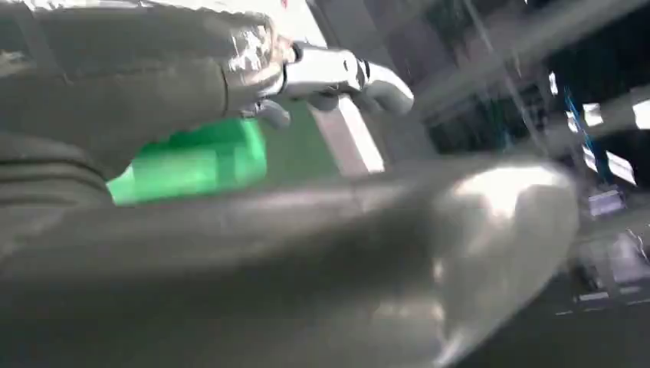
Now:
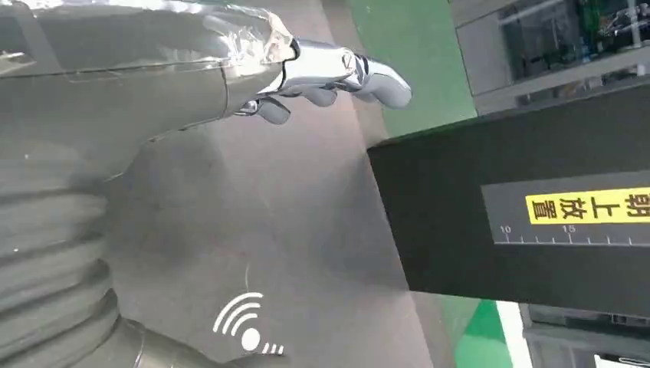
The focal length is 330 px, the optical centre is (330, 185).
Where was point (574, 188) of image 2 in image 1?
out of view
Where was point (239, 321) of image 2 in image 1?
out of view
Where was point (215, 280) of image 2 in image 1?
out of view
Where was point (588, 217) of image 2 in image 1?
out of view
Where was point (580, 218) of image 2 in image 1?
out of view
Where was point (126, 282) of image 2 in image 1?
out of view
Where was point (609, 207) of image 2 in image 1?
out of view
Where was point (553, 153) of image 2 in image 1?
out of view
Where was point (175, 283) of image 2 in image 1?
out of view
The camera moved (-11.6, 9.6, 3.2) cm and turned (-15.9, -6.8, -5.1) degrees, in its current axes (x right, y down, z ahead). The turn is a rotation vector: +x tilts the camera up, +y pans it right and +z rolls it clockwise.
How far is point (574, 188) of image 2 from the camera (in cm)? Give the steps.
Match in image 1: out of view, so can't triangulate
Estimated depth: about 20.0 cm
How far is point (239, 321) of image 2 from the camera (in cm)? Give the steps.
Match in image 1: out of view, so can't triangulate
Estimated depth: about 18.3 cm
